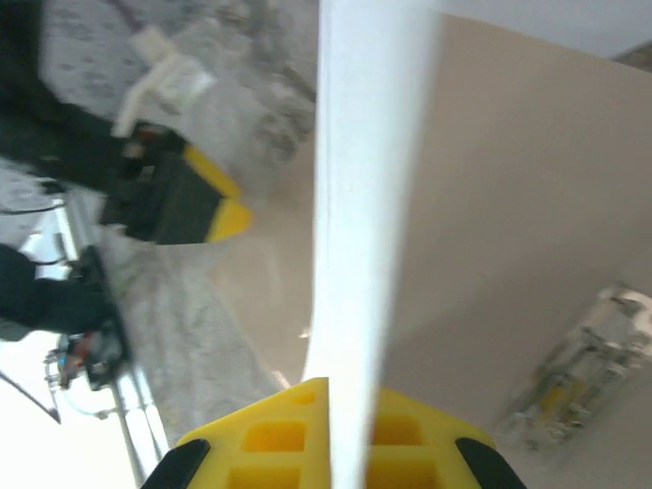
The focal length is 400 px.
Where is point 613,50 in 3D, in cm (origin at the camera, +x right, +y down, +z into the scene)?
(17.2, -11.7, 23.7)

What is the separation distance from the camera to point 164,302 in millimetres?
422

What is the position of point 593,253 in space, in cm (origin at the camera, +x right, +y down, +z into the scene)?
(14.5, 0.4, 21.5)

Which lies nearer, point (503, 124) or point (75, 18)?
point (503, 124)

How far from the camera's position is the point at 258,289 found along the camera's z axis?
0.349 metres

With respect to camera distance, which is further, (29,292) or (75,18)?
(75,18)

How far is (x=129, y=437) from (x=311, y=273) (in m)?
0.262

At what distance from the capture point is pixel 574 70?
246 mm

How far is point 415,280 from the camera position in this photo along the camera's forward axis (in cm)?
26.8

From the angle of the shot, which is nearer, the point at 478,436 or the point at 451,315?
the point at 478,436

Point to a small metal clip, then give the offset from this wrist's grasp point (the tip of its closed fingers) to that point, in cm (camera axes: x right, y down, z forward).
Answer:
[575, 372], offset (12.8, 3.1, 11.2)

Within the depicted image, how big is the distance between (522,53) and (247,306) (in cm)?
28.7

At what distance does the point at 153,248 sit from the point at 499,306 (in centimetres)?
38.1

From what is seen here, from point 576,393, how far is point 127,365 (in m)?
0.417

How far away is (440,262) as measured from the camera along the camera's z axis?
262 mm

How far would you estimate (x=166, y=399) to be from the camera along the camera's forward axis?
379mm

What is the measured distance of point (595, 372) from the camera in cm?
20.0

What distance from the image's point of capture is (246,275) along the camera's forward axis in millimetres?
362
